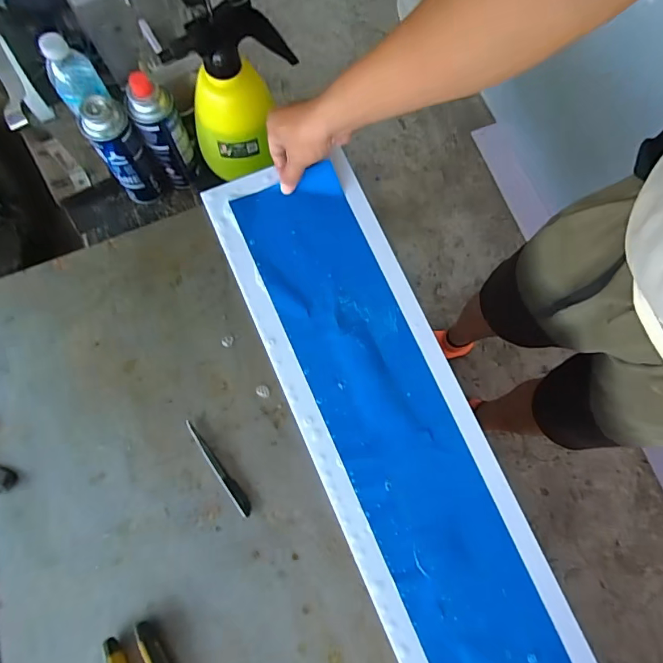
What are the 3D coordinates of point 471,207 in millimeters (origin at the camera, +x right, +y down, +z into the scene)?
(450, -391, 1452)

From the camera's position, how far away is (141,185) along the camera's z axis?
752 millimetres

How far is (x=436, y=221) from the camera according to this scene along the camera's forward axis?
1450mm

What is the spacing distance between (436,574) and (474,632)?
0.239 ft

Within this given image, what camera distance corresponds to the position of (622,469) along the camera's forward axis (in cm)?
122.1

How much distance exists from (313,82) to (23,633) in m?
1.643

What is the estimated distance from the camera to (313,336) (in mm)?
558

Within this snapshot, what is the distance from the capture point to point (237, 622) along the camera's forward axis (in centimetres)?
47.2

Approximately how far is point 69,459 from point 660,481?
4.736ft

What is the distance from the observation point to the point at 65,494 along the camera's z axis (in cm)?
50.4

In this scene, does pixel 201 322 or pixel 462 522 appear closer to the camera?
pixel 462 522

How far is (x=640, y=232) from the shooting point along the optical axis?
1.331 ft

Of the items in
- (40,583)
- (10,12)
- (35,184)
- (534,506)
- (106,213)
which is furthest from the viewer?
(35,184)

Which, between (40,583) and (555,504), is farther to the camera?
(555,504)

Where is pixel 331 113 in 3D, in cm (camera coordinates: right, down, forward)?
(0.1, -22.3, 48.3)

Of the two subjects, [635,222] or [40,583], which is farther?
[40,583]

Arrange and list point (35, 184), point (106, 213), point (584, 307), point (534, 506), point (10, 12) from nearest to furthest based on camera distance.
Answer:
point (584, 307), point (106, 213), point (10, 12), point (534, 506), point (35, 184)

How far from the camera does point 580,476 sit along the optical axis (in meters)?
1.219

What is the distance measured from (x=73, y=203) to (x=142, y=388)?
426mm

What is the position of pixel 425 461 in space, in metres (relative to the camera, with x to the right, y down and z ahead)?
(0.112, 0.155, 0.514)

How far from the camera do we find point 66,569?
48.0 cm

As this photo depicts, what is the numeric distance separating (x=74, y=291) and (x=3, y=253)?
2.860ft

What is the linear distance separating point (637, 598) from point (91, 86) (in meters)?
1.646
